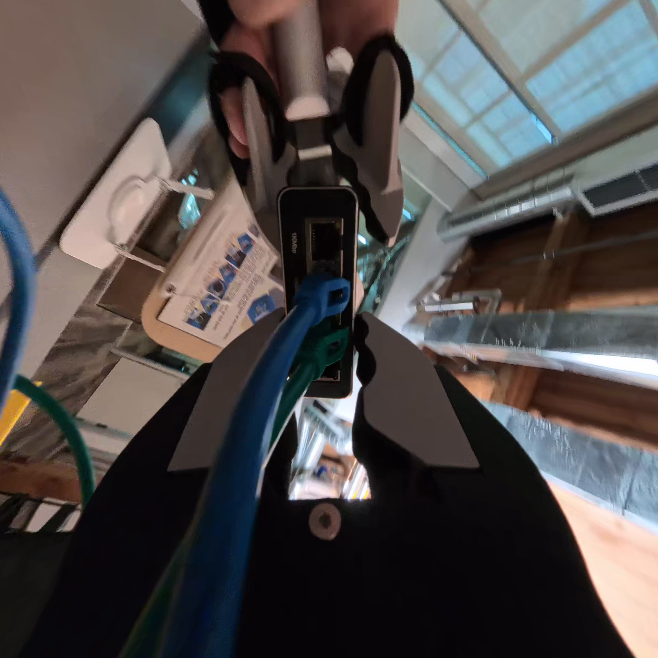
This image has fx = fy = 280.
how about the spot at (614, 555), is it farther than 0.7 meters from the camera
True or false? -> true
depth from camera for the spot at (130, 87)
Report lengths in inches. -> about 12.8 inches
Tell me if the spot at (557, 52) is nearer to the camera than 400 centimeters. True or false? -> true
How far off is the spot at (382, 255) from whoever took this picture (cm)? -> about 471.0 centimeters
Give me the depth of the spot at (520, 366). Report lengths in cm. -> about 235.4 centimeters
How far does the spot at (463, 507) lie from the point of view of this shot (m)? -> about 0.055 meters
